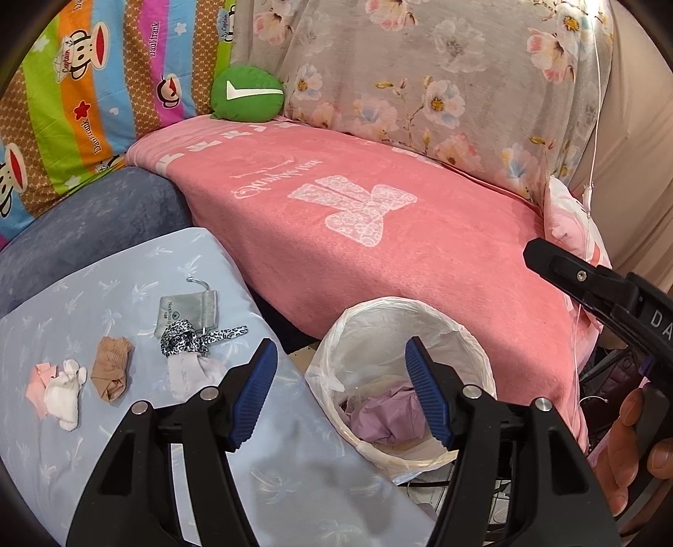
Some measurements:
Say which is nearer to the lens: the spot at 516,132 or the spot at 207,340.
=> The spot at 207,340.
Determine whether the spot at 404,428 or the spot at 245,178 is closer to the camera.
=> The spot at 404,428.
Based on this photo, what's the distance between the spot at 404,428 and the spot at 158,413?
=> 16.5 inches.
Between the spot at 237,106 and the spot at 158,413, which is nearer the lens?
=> The spot at 158,413.
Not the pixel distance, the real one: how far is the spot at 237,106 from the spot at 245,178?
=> 26.9 inches.
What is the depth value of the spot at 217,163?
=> 22.9 inches.
